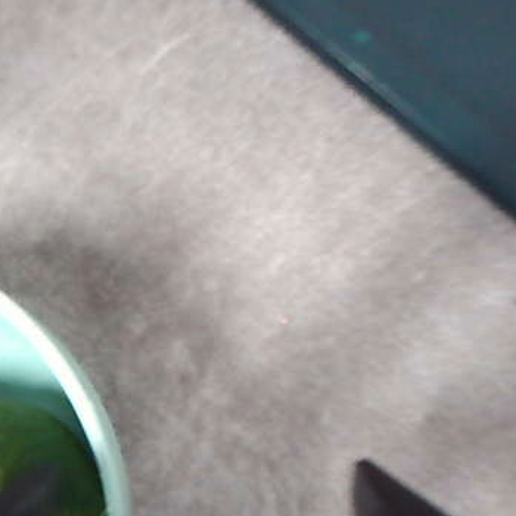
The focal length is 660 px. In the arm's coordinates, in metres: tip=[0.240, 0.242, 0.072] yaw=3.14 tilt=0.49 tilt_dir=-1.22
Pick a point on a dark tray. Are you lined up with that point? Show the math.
Dark tray: at (515, 92)
Where the gripper would land: (237, 456)
Offset right in the image: about 0.067 m
Offset up in the image: about 0.089 m
Image right, in the arm's axes = (cos(yaw), sin(yaw)) = (cos(3.14), sin(3.14)) = (-1.000, 0.002)
Image up, in the arm's axes = (-sin(yaw), cos(yaw)) = (-0.002, -1.000)
Move = offset right * image right + offset up * image up = 0.067 * (-1.000, 0.002) + 0.089 * (-0.002, -1.000) = (-0.067, -0.089) m
New position = tip + move = (0.240, 0.242) + (-0.067, -0.089) = (0.173, 0.153) m
Length of the move = sqrt((-0.067)^2 + (-0.089)^2) = 0.111 m
Lined up (within 0.02 m)? 0.111 >= 0.02, so no
